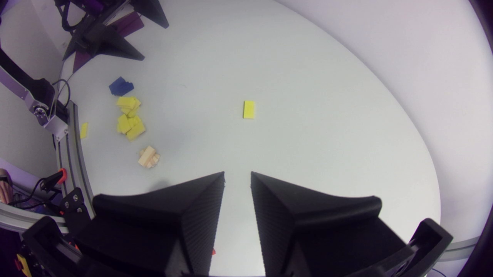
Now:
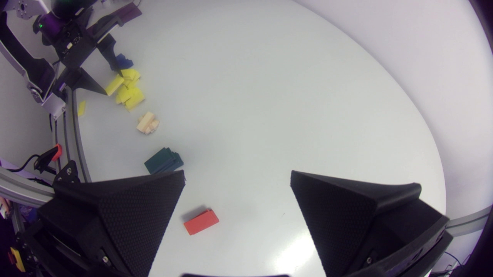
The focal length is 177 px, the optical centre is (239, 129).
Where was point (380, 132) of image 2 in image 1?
[379, 166]
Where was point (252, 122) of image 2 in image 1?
[251, 162]
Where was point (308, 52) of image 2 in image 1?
[313, 80]
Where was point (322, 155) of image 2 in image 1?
hidden
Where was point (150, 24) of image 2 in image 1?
[152, 41]
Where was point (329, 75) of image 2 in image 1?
[333, 106]
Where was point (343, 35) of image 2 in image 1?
[351, 56]
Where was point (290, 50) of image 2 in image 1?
[295, 78]
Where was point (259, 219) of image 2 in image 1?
[252, 253]
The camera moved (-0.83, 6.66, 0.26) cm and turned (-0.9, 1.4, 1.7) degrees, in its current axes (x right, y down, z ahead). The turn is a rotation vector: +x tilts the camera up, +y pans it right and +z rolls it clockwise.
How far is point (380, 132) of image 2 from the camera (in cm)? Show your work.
In image 1: (379, 166)
Lens distortion: too large to triangulate
Estimated depth ≈ 32.3 cm
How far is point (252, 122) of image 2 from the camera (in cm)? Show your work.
In image 1: (251, 162)
Lens distortion: small
Corrected for the turn = (251, 162) rotated by (0.9, -1.4, -1.7) degrees = (248, 159)
Shift in y = 159 − 122 = 37 px
Pixels from centre = 159 − 129 = 30 px
Depth = (focal length × move down − pixels from centre × move ahead) ÷ shift = (177 × 6.66 − 30 × 0.26) ÷ 37 = (1178.82 − 7.8) ÷ 37 = 1171.02 ÷ 37 = 31.6 cm
